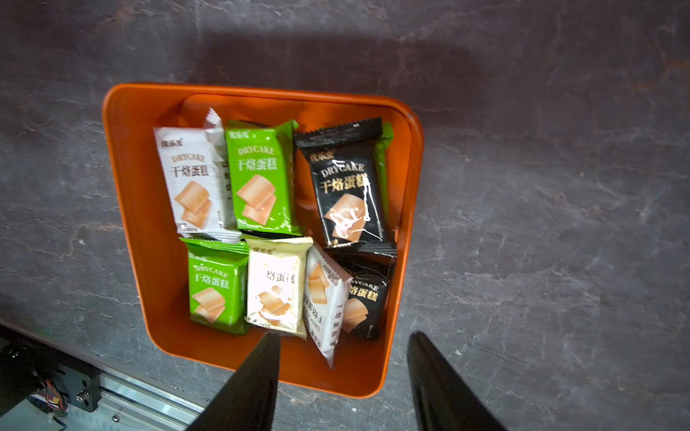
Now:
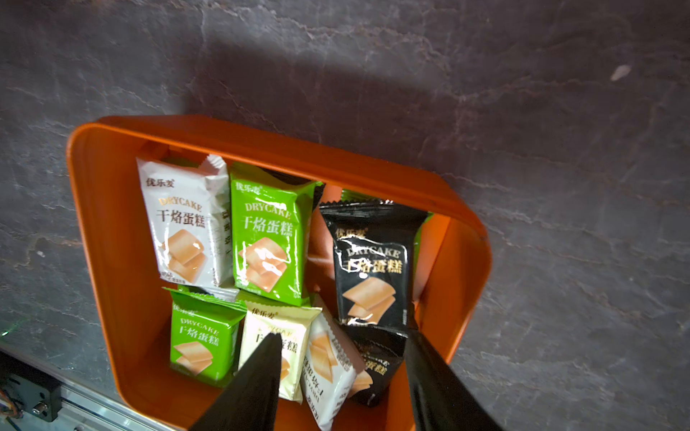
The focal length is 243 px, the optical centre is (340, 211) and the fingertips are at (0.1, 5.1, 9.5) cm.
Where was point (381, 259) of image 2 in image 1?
[350, 175]
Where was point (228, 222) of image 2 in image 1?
[227, 170]
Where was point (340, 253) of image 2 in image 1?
[315, 176]
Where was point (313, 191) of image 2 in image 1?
[291, 132]
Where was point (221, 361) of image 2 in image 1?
[232, 305]
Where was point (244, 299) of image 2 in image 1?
[245, 238]
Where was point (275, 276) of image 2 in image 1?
[267, 209]
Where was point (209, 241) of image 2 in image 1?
[213, 186]
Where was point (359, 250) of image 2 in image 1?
[330, 169]
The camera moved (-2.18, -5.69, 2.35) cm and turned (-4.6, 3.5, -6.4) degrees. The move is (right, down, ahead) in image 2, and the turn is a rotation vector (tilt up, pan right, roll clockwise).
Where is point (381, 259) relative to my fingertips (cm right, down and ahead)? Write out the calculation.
Same point in image 1: (350, 175)
Lens distortion: small
Without the rotation = (350, 175) rotated by (4.6, -3.5, 6.4) degrees = (340, 155)
Disparity in y = 155 - 259 = -104 px
Pixels from centre = 155 - 211 = -56 px
Depth = (focal length * move down - pixels from centre * move ahead) / disparity = (243 * (-5.69) - (-56) * 2.35) / (-104) = (-1382.67 - (-131.6)) / (-104) = -1251.07 / (-104) = 12.0 cm
Right of the camera: about 2.0 cm
Down from the camera: about 2.2 cm
Offset = (right, down, depth) - fingertips = (2.0, 2.2, 12.0) - (0.1, 5.1, 9.5) = (1.9, -2.9, 2.5) cm
Between the fingers? no
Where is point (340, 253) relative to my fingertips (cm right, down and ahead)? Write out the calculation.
Same point in image 1: (315, 176)
Lens distortion: small
Without the rotation = (315, 176) rotated by (4.6, -3.5, 6.4) degrees = (305, 152)
Disparity in y = 152 - 253 = -101 px
Pixels from centre = 152 - 211 = -59 px
Depth = (focal length * move down - pixels from centre * move ahead) / disparity = (243 * (-5.69) - (-59) * 2.35) / (-101) = (-1382.67 - (-138.65)) / (-101) = -1244.02 / (-101) = 12.3 cm
Right of the camera = (x - centre x) * depth / focal length = (340 - 340) * 12.3 / 243 = 0.0 cm
Down from the camera = (y - centre y) * depth / focal length = (253 - 211) * 12.3 / 243 = 2.1 cm
Offset = (right, down, depth) - fingertips = (0.0, 2.1, 12.3) - (0.1, 5.1, 9.5) = (-0.1, -3.0, 2.8) cm
Between the fingers? no
